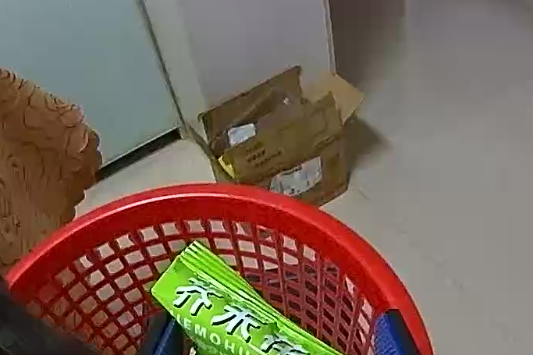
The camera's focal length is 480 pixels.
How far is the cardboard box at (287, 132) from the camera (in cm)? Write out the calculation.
Actual size ≈ 30.9 cm
Edge pixels: (200, 117), (345, 142)
Apparent size = √((345 - 200)² + (142 - 117)²) = 147 px
Distance = focal length · actual size / apparent size = 480 · 30.9 / 147 = 100.9 cm
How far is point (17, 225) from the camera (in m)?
0.40
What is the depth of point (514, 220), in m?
0.99
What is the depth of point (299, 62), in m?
1.04
